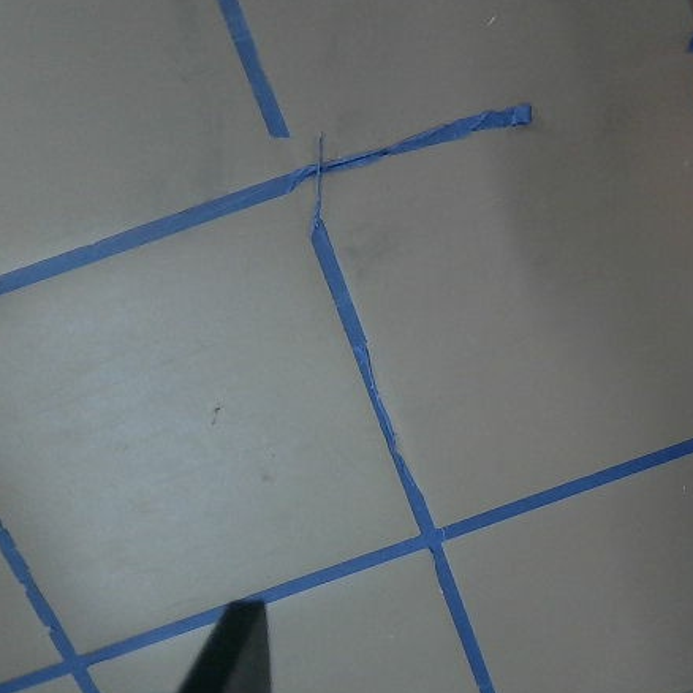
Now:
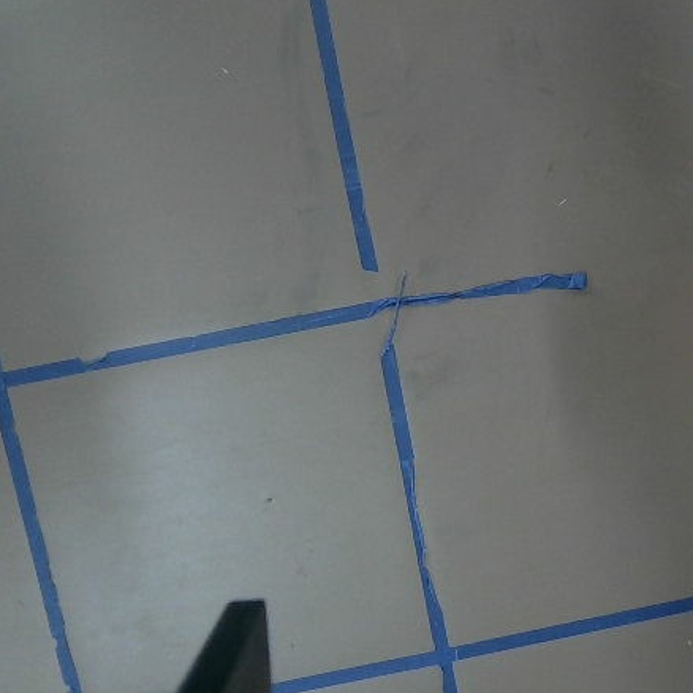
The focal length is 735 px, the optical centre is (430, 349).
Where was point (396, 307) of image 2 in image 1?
[318, 176]
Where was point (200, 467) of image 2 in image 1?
[133, 386]
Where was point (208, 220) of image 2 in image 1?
[78, 104]
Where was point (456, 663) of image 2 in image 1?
[445, 544]
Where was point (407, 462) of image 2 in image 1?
[360, 348]
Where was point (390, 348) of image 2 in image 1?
[319, 225]
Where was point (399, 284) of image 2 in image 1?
[316, 147]
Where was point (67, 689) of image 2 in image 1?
[47, 629]
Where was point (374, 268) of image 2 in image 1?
[284, 133]
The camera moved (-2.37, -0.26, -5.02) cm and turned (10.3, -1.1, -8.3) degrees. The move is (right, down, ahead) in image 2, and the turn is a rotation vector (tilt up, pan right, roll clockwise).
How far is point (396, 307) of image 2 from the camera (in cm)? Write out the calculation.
In image 1: (318, 176)
Lens distortion: small
Without the rotation = (318, 176) rotated by (-10.3, 1.1, 8.3) degrees = (351, 298)
Disparity in x = 351 - 396 = -45 px
Pixels from centre = 351 - 430 = -79 px
Depth = (focal length * move right - pixels from centre * move ahead) / disparity = (735 * (-2.37) - (-79) * (-5.02)) / (-45) = (-1741.95 - 396.58) / (-45) = -2138.53 / (-45) = 47.5 cm
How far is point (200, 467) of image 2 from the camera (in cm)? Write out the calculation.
In image 1: (133, 386)
Lens distortion: small
Without the rotation = (133, 386) rotated by (-10.3, 1.1, 8.3) degrees = (132, 476)
Disparity in x = 132 - 200 = -68 px
Pixels from centre = 132 - 430 = -298 px
Depth = (focal length * move right - pixels from centre * move ahead) / disparity = (735 * (-2.37) - (-298) * (-5.02)) / (-68) = (-1741.95 - 1495.96) / (-68) = -3237.91 / (-68) = 47.6 cm
